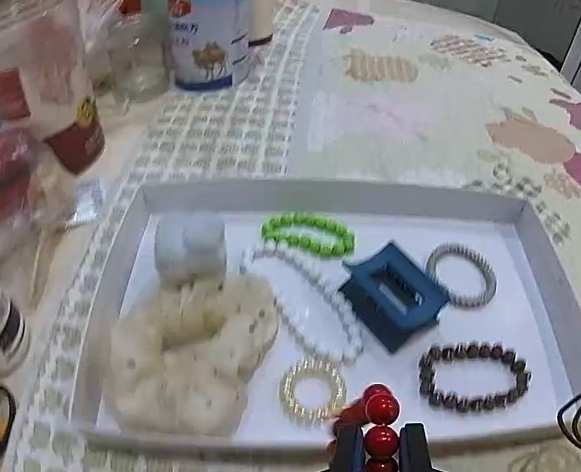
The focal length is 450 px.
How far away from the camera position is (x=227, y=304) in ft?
0.94

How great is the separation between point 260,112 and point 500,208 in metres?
0.28

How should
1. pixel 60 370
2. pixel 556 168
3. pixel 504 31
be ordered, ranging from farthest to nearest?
1. pixel 504 31
2. pixel 556 168
3. pixel 60 370

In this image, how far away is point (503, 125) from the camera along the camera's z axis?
1.675ft

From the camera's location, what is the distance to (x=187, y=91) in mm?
550

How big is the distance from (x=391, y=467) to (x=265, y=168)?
35.2 centimetres

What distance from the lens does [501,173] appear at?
0.44 metres

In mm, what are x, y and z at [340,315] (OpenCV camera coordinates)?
(34, 54, 306)

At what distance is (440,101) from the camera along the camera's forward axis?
542 millimetres

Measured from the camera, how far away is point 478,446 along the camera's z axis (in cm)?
23.9

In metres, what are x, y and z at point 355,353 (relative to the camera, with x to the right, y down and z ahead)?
(0.042, 0.077, 0.286)

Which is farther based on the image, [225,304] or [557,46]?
[557,46]

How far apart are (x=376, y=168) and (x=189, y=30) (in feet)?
0.92

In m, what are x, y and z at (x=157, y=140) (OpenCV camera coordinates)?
(-0.147, -0.108, 0.474)

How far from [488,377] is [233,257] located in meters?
0.21

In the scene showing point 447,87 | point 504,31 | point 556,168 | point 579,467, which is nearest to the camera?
point 579,467

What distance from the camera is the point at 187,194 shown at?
0.37 meters

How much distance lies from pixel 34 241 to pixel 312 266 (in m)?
0.24

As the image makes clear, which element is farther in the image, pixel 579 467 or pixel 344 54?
pixel 344 54

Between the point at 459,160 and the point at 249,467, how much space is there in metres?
0.36

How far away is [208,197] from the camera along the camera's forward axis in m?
0.38

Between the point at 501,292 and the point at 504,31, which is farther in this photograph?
the point at 504,31

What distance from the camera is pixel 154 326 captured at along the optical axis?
0.903ft
